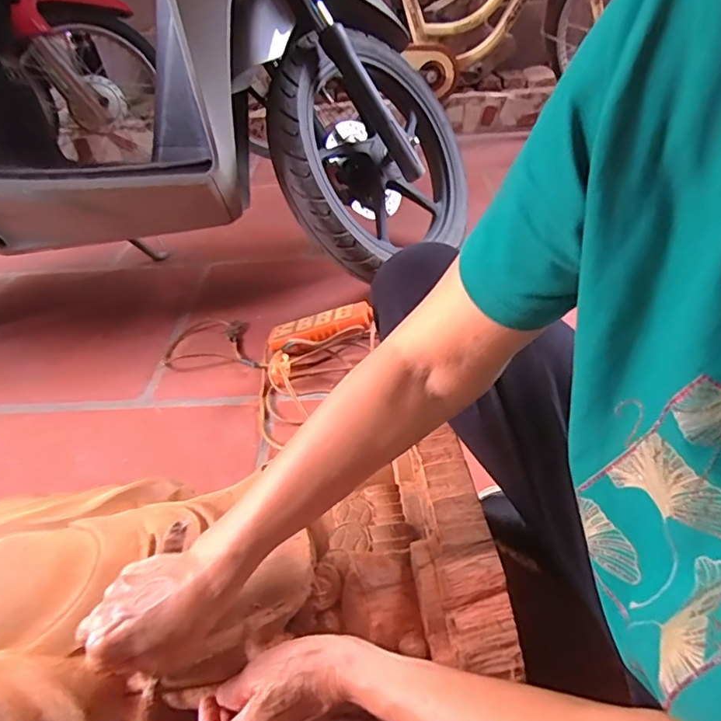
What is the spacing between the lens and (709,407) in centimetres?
23.5

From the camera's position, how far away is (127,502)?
566 millimetres

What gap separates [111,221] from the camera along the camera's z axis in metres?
0.885

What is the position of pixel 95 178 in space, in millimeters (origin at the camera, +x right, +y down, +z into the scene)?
(-418, -288, 828)

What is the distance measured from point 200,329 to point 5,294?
545 mm

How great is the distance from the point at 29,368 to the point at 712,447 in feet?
3.645

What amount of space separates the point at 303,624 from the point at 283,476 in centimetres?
14.8

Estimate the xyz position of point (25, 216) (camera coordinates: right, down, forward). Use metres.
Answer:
(-0.540, -0.233, 0.845)

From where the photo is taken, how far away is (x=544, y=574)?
0.620m

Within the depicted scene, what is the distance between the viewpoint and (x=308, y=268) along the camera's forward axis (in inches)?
49.80

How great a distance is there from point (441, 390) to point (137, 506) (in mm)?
383

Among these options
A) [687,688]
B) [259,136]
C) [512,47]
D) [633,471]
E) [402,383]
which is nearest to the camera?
[687,688]

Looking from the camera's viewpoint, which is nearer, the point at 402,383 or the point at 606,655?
the point at 402,383

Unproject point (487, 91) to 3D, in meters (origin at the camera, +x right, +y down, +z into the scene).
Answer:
(0.480, -1.020, 2.003)

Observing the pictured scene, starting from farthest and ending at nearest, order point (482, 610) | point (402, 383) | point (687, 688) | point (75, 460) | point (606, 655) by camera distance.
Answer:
point (75, 460) → point (606, 655) → point (482, 610) → point (402, 383) → point (687, 688)

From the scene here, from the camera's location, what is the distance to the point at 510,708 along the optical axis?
0.302m

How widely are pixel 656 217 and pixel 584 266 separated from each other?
36 mm

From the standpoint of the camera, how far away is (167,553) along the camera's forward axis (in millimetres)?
423

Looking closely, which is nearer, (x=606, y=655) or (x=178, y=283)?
(x=606, y=655)

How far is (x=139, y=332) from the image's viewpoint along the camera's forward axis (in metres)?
1.113

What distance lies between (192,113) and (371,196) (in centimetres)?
38.2

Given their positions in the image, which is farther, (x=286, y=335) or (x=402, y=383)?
(x=286, y=335)

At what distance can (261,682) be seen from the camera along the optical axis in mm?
383
